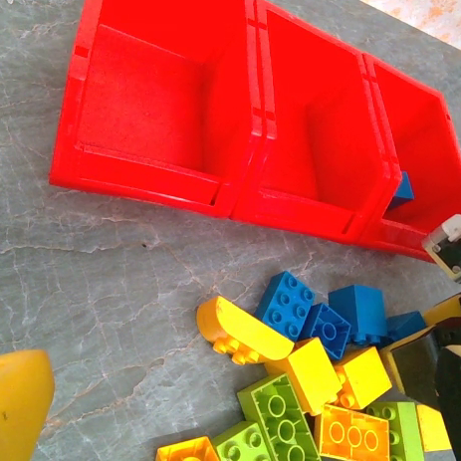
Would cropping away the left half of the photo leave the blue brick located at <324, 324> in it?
yes
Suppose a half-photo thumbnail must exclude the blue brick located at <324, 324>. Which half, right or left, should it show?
left
